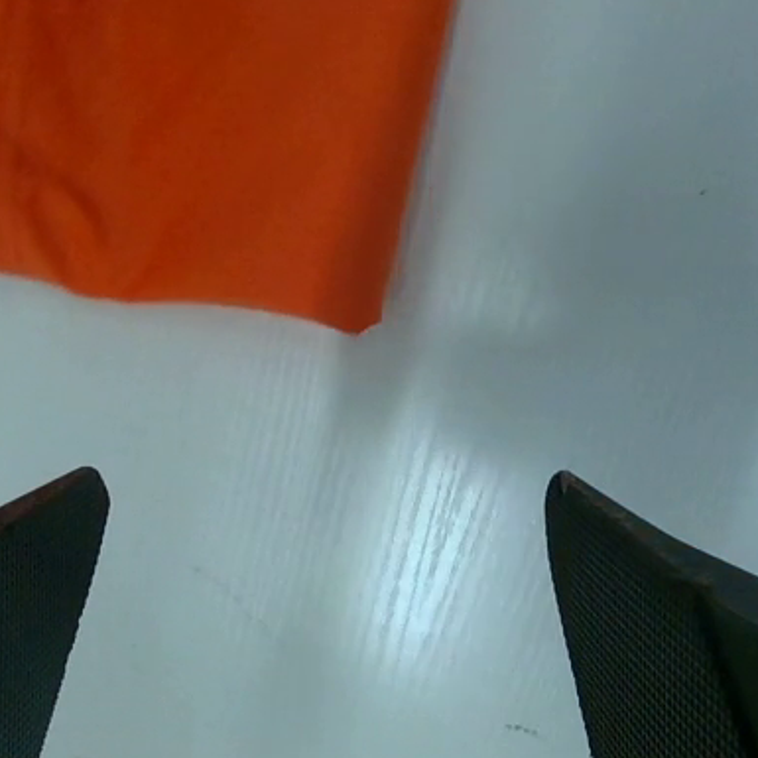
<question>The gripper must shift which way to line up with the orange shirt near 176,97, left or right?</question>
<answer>left</answer>
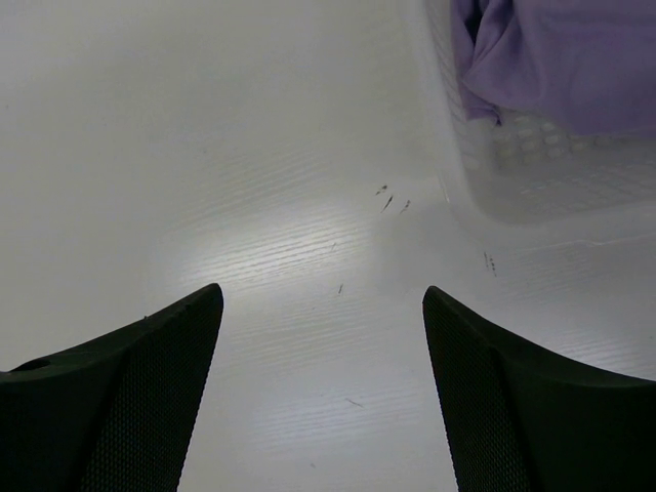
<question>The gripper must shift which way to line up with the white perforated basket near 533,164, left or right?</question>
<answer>right</answer>
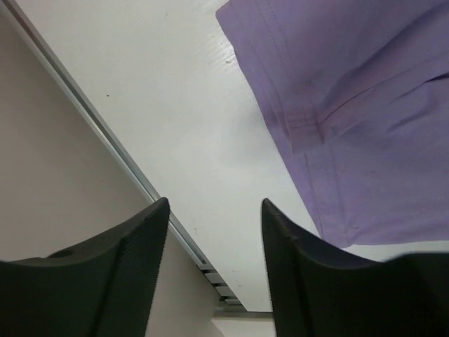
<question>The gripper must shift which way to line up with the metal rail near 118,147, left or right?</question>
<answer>left</answer>
